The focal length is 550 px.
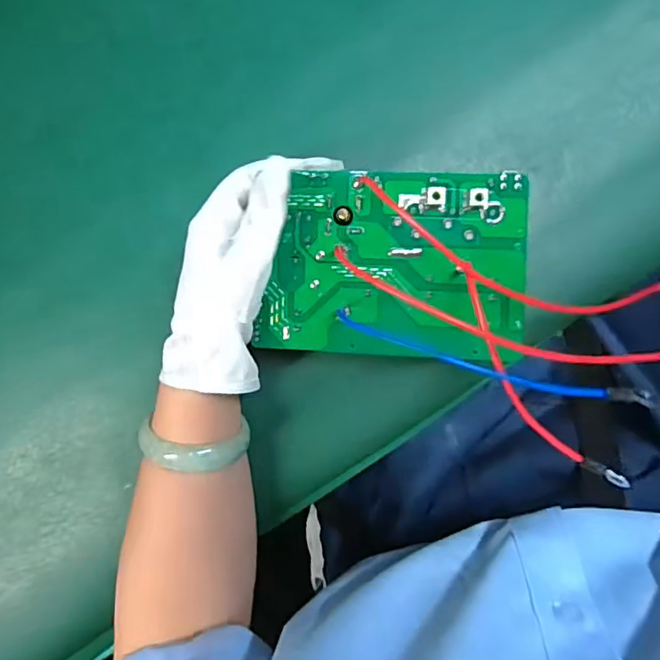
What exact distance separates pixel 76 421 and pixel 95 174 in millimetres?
184

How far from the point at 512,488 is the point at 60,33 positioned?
48.9 centimetres

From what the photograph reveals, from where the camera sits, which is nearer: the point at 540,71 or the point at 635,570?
the point at 635,570

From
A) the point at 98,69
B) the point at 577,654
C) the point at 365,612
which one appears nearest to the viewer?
the point at 577,654

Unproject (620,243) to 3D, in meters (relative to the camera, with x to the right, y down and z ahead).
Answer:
(0.195, -0.063, 0.406)

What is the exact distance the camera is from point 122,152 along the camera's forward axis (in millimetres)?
384

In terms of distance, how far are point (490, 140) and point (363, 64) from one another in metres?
0.106

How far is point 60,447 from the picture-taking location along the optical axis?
0.390m

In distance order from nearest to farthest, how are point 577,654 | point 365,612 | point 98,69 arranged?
point 577,654
point 365,612
point 98,69

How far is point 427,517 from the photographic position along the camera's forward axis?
455 mm

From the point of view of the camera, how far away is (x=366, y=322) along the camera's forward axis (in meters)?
0.341

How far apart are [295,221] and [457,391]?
6.35 inches

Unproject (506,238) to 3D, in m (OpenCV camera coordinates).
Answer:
(0.101, -0.056, 0.336)

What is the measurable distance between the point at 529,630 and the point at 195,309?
22.3 centimetres

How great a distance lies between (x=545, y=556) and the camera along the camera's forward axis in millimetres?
318

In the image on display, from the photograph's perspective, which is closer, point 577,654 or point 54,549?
point 577,654

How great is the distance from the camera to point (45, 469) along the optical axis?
0.391m

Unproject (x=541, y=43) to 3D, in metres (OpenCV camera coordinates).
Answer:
(0.150, -0.206, 0.389)

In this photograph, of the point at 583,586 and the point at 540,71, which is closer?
the point at 583,586

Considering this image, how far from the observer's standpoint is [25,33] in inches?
14.80

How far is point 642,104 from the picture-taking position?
1.293 feet

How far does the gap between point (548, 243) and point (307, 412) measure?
0.204 metres

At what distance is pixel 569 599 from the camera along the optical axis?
0.993ft
